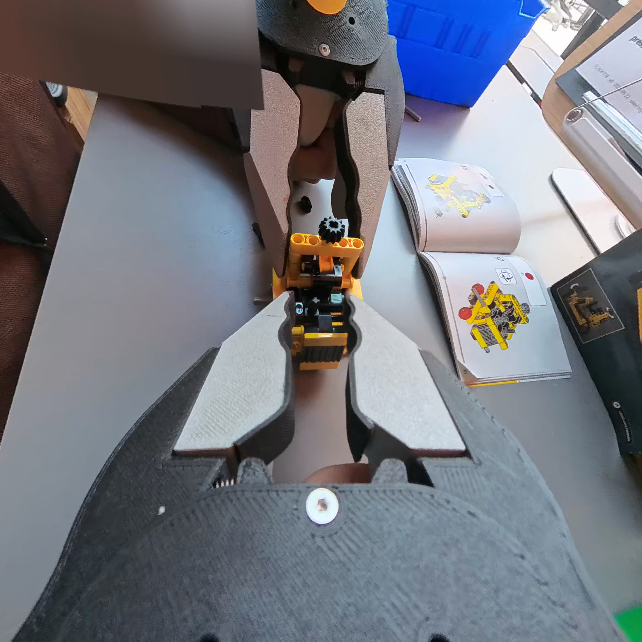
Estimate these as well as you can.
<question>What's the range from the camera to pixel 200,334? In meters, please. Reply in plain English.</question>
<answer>The estimated depth of pixel 200,334 from the camera is 0.173 m.</answer>
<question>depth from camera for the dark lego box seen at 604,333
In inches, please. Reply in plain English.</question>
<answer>The dark lego box seen at 604,333 is at a depth of 8.1 in.</answer>
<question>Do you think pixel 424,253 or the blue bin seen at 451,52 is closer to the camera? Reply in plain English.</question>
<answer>When pixel 424,253 and the blue bin seen at 451,52 are compared by distance to the camera, the closer is pixel 424,253.</answer>
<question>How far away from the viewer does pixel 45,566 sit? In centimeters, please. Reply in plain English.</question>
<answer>The z-distance from the camera to pixel 45,566 is 11.7 cm.</answer>
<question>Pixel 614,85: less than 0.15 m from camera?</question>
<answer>No.</answer>
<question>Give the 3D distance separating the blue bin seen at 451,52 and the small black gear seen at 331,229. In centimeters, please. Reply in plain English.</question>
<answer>In the real scene, the blue bin seen at 451,52 and the small black gear seen at 331,229 are separated by 36.0 cm, point to point.</answer>
